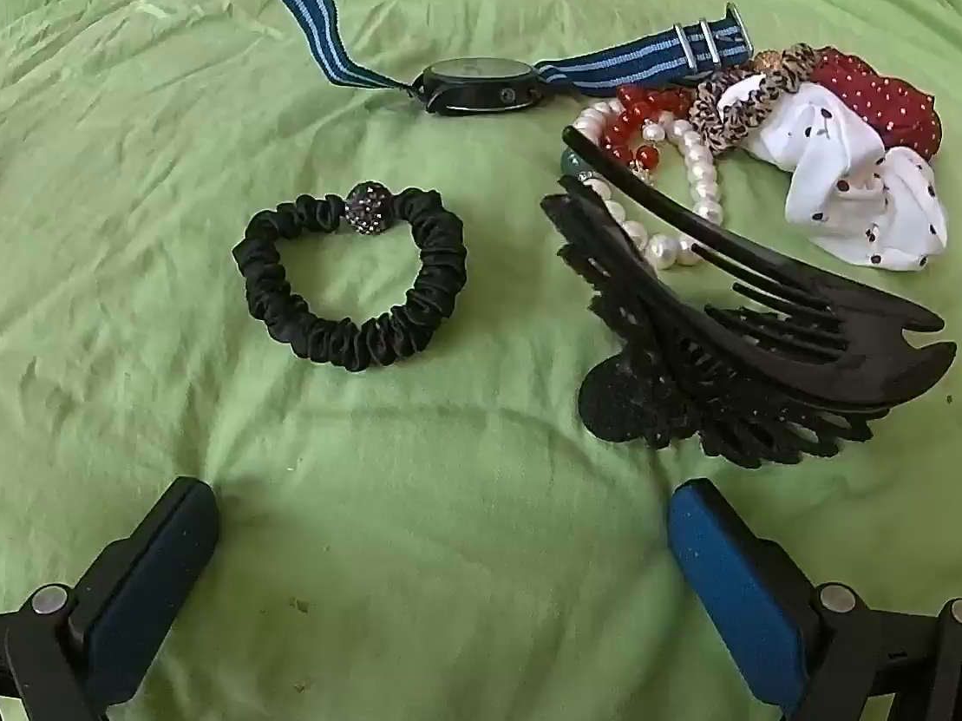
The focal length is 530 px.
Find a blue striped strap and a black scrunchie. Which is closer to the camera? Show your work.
Blue striped strap: at (677, 52), depth ≈ 16.8 cm
Black scrunchie: at (403, 331), depth ≈ 11.3 cm
Comparison: 11.3 < 16.8
Closer to the camera: black scrunchie
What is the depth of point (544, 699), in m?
0.08
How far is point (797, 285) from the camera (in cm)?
10.1
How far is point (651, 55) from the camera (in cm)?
17.3
